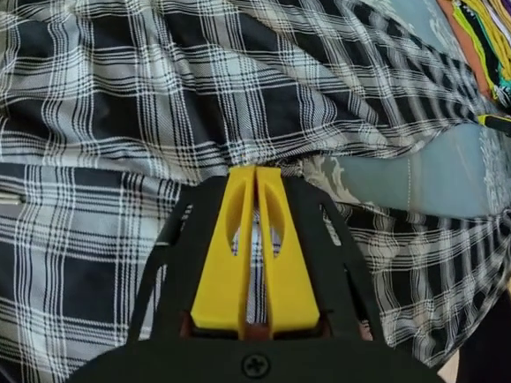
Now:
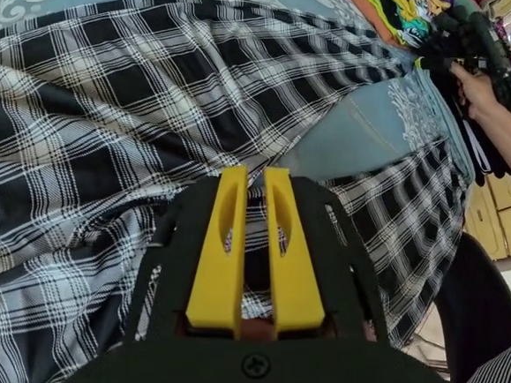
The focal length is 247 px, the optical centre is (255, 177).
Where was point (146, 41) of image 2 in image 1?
[321, 19]
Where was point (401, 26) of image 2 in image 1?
[498, 82]
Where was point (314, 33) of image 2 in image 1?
[435, 65]
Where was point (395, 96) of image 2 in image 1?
[483, 143]
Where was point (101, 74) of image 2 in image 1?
[289, 29]
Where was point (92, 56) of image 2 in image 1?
[281, 11]
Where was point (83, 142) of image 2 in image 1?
[276, 79]
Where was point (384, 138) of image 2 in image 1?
[472, 175]
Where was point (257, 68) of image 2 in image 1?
[399, 78]
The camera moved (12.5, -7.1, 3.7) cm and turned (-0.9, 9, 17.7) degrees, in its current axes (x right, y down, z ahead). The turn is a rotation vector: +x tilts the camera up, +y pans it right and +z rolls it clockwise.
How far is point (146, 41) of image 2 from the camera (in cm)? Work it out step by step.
In image 1: (321, 19)
Lens distortion: too large to triangulate
Estimated depth ≈ 29.3 cm
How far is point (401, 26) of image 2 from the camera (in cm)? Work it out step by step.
In image 1: (498, 82)
Lens distortion: too large to triangulate
Estimated depth ≈ 61.9 cm
